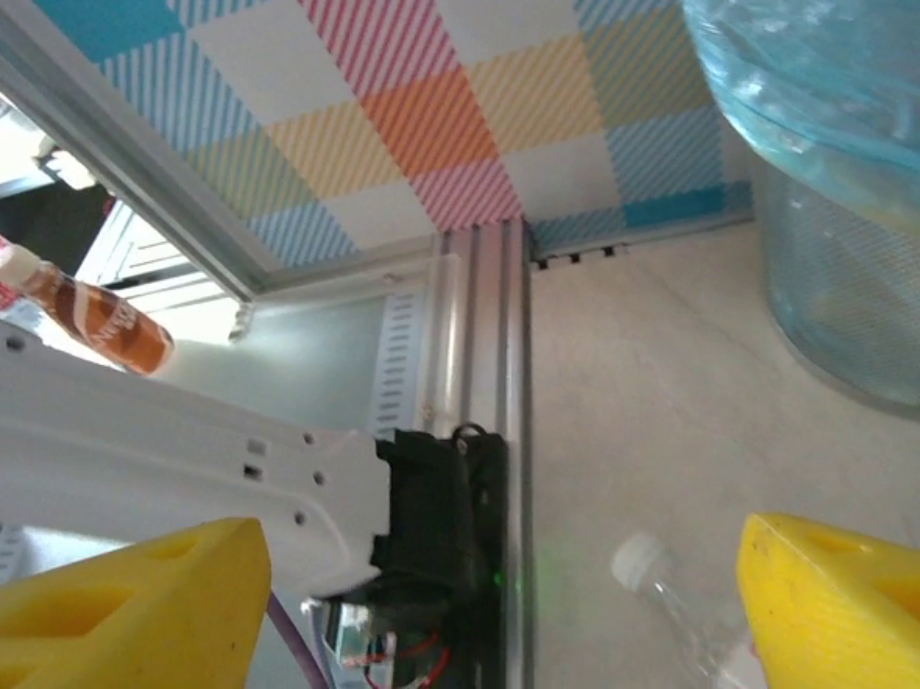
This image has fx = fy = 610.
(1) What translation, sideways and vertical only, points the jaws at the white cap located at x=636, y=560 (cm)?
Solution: right: 7.6 cm / down: 18.9 cm
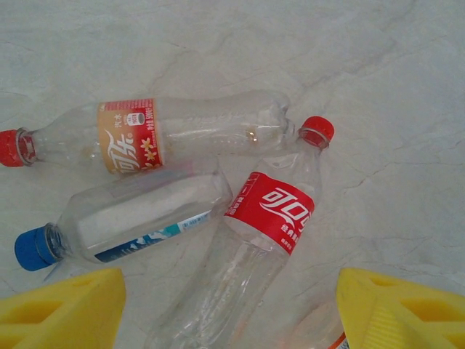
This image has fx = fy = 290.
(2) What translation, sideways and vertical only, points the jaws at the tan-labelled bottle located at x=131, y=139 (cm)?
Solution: left: 7.4 cm / up: 0.1 cm
